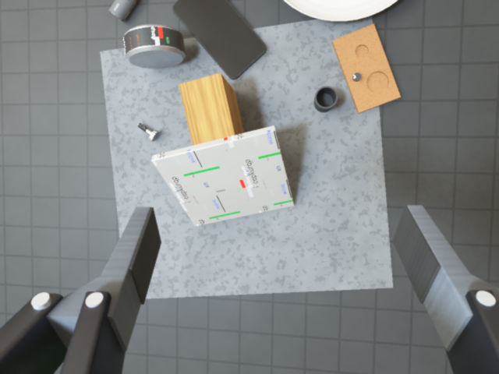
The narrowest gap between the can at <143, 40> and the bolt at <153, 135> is 84 mm.
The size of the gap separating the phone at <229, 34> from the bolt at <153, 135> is 138 mm.
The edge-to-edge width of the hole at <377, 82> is 31 mm.
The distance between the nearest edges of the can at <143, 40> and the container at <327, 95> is 199 mm.
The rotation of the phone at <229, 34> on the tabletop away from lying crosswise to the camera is 50 deg.
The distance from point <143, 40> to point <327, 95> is 270 mm.
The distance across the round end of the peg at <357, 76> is 11 mm.
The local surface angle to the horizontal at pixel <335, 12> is 24 deg.
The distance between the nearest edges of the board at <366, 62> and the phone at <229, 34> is 97 mm.
